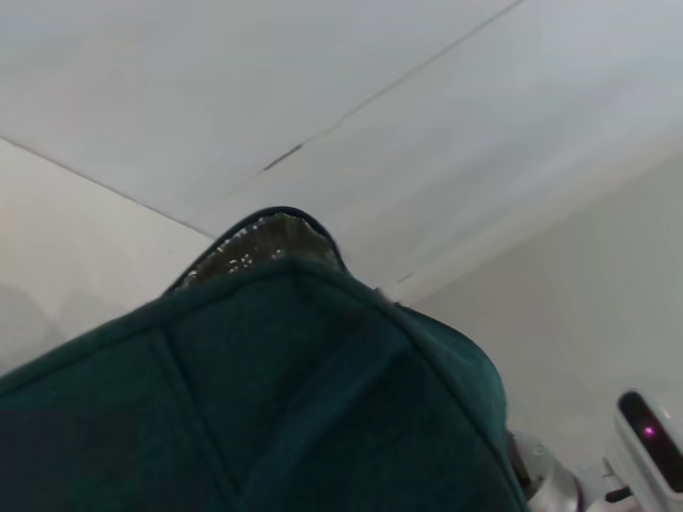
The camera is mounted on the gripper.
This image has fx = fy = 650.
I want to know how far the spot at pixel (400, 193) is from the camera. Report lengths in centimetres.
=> 89.5
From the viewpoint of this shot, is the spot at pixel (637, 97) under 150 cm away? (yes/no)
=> Yes.
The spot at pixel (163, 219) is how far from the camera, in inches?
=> 24.7
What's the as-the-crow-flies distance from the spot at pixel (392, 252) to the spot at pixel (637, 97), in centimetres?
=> 46.0
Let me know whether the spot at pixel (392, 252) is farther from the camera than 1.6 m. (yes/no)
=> No.
